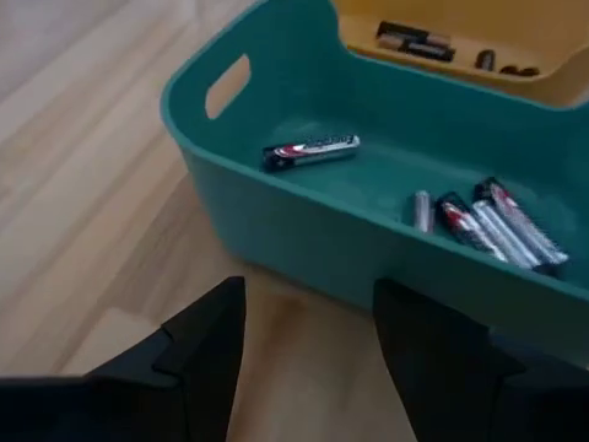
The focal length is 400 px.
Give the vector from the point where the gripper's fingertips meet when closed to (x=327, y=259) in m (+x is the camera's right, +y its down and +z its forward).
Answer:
(0.005, -0.009, 0.001)

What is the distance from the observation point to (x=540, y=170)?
163 millimetres

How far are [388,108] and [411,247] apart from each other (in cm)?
10.2

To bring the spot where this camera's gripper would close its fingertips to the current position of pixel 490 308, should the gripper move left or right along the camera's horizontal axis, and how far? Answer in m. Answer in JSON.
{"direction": "right", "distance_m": 0.042}

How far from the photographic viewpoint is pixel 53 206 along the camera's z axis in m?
0.160

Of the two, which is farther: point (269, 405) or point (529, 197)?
point (529, 197)

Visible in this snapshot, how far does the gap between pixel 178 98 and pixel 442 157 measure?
0.115 metres

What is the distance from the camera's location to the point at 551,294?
0.268 ft

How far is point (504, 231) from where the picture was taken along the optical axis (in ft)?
0.489

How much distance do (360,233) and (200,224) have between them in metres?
0.085

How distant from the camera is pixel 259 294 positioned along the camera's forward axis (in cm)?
14.2

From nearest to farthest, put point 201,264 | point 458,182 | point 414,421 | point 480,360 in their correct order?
point 480,360 < point 414,421 < point 201,264 < point 458,182

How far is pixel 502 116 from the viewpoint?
157 millimetres

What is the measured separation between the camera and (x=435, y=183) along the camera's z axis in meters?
0.171

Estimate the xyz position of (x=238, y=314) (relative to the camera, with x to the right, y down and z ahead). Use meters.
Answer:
(-0.013, 0.022, 0.092)

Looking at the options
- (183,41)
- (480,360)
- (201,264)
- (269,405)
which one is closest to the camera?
(480,360)

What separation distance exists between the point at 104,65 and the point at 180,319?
0.666ft

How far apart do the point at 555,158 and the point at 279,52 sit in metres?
0.116

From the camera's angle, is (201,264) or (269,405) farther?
(201,264)

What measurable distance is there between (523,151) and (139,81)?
19.1 centimetres

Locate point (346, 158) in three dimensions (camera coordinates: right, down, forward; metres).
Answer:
(0.023, -0.027, 0.178)

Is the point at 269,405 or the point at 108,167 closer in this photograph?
the point at 269,405

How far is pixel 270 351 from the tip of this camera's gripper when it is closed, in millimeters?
33

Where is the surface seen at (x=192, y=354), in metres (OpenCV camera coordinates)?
(-0.016, 0.021, 0.062)

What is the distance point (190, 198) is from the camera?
167 millimetres

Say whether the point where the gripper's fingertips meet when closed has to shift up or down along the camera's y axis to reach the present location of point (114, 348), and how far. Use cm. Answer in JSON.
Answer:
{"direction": "down", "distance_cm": 2.2}

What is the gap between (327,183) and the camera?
0.169 meters
